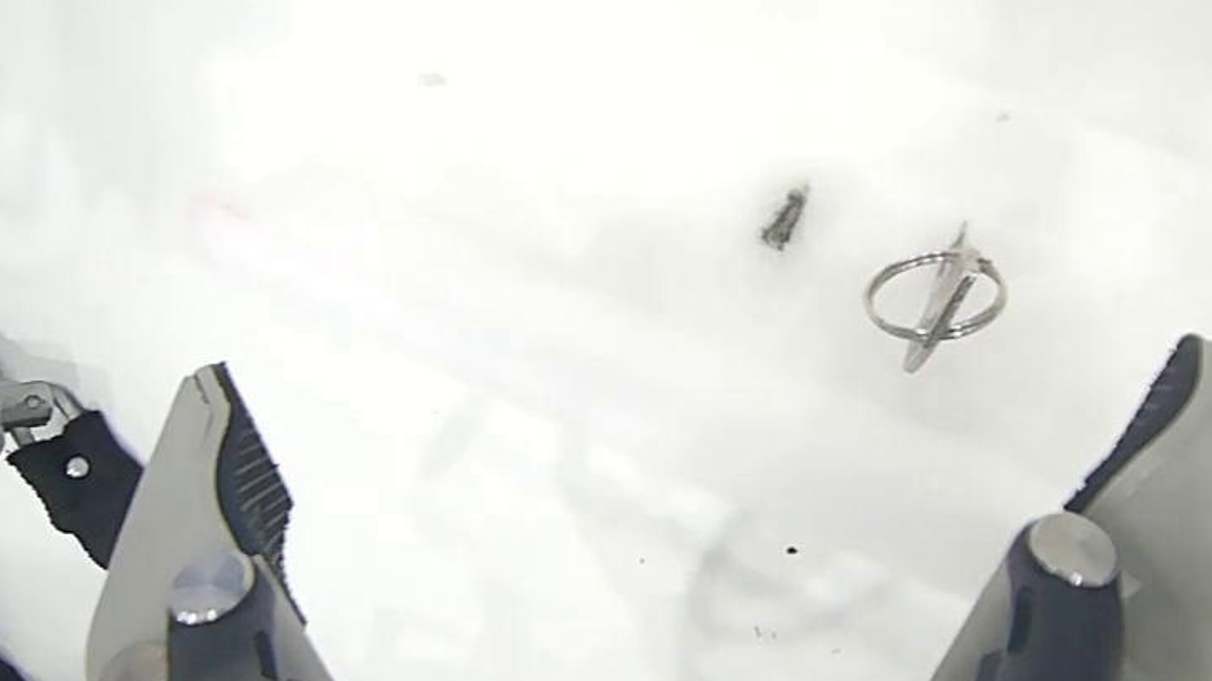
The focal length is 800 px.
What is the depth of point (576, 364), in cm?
21.8
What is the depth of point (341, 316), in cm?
24.0
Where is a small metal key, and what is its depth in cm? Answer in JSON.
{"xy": [934, 297], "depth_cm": 17.3}
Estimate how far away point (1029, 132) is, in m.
0.157
